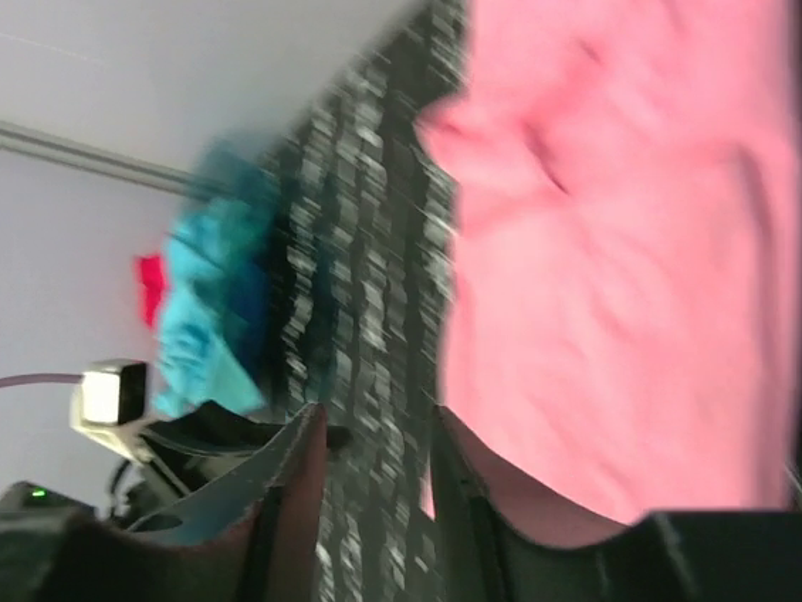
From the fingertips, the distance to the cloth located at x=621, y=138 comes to 237 millimetres.
